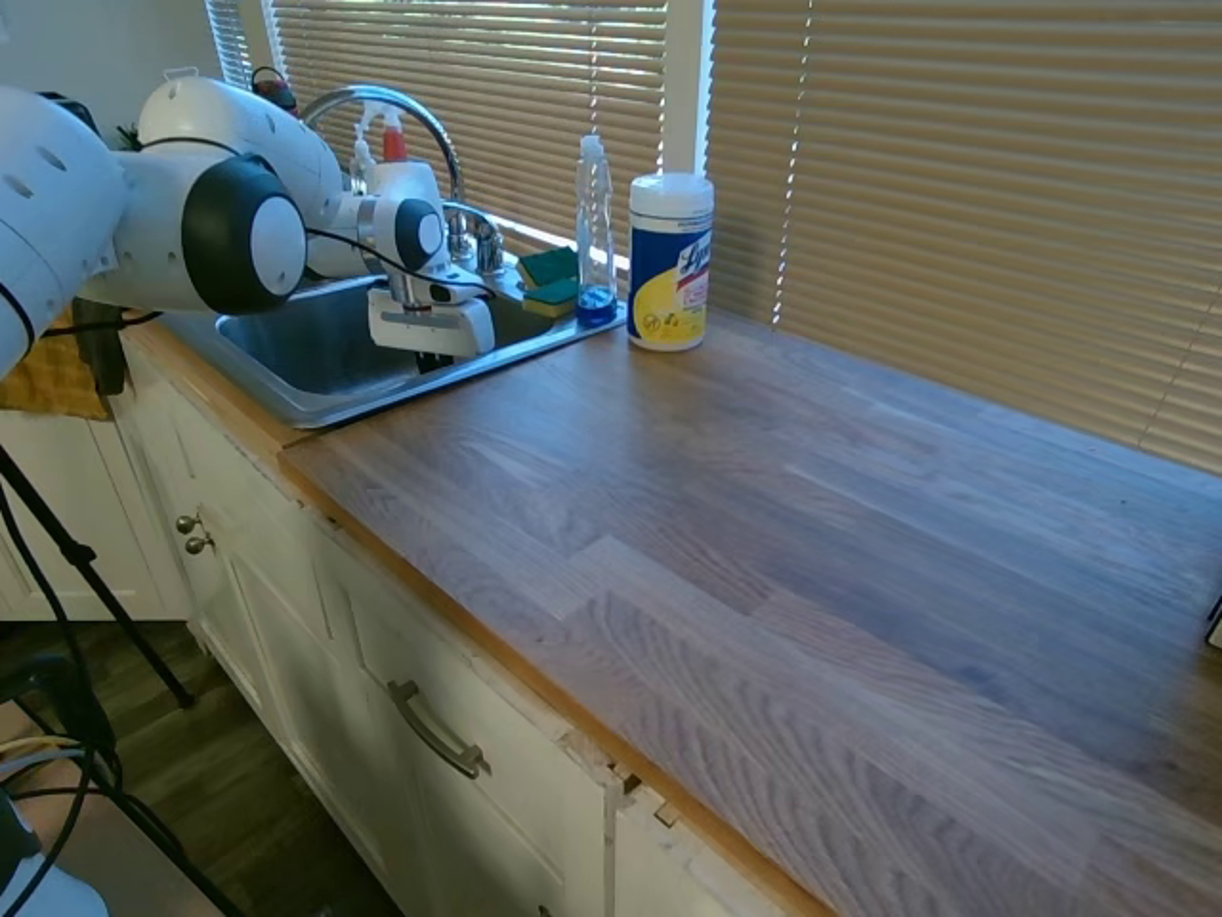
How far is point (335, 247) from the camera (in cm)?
88.0
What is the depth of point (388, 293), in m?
1.061
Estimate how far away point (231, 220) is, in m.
0.487
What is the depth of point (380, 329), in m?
1.080
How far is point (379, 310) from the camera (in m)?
1.065
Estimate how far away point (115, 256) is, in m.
0.492
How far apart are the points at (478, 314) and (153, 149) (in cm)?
48.2
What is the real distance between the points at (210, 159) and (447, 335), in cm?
50.5
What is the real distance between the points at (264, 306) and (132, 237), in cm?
8.6
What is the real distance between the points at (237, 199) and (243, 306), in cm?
7.1
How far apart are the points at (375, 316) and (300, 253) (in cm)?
54.4
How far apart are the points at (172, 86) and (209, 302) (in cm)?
18.0
